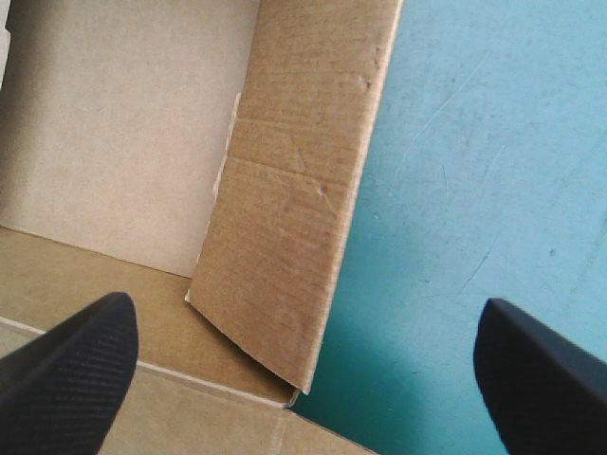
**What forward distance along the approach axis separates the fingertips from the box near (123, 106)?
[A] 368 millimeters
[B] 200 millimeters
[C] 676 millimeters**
B

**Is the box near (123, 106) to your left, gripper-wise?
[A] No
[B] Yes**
B

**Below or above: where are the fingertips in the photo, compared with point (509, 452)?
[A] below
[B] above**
B

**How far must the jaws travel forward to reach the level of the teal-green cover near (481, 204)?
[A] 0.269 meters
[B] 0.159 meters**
B

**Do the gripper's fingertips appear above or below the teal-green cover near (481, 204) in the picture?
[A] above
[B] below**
B

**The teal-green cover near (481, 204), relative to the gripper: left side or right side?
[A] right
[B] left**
A

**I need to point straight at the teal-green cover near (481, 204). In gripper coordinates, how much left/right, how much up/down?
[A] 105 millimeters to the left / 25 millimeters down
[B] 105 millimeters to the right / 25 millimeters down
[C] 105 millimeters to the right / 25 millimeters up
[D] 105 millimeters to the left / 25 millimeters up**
B

